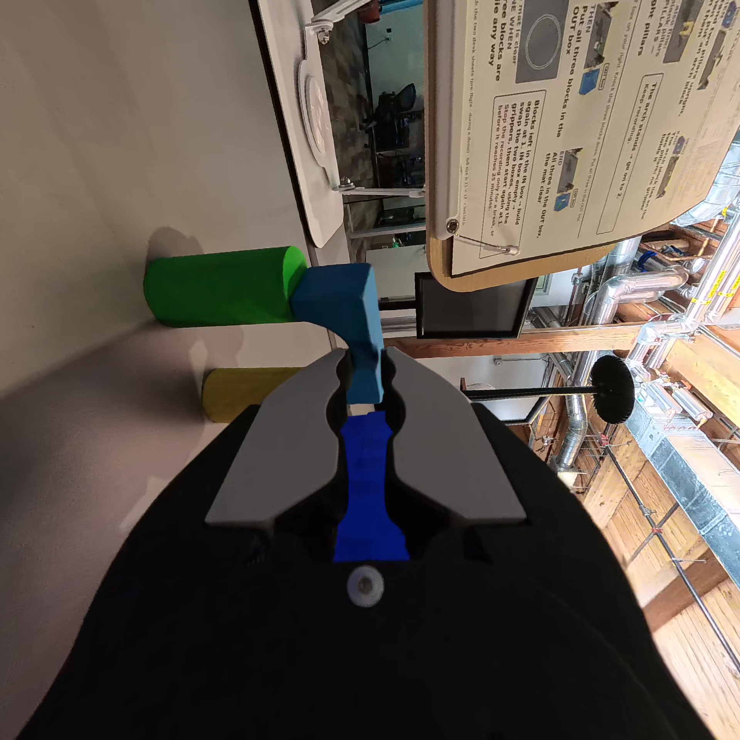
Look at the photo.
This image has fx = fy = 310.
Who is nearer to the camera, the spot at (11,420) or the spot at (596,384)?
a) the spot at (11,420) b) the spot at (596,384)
a
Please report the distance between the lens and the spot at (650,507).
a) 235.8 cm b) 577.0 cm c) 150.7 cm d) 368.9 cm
d
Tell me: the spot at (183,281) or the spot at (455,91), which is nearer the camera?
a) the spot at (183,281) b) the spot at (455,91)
a
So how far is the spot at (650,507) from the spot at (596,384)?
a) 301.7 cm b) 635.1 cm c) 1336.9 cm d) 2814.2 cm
a
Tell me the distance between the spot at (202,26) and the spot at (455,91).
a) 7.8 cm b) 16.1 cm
b
